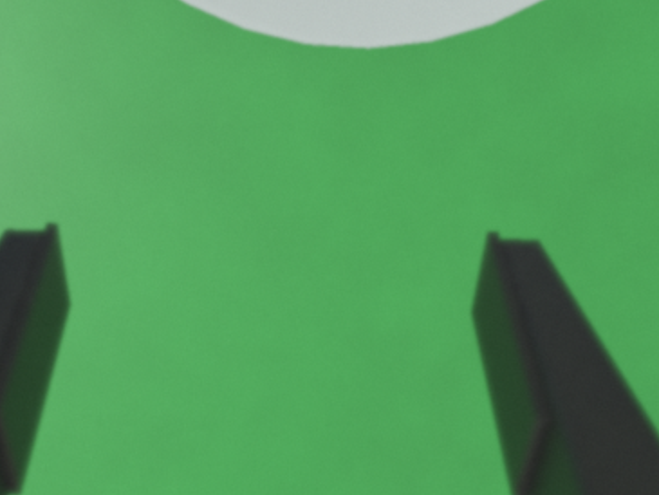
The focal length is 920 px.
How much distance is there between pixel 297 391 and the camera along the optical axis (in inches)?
13.48

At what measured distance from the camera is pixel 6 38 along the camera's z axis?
0.926 feet

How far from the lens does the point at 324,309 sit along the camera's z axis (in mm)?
330

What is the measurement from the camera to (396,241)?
0.322m

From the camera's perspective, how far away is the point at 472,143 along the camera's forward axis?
31.1 centimetres
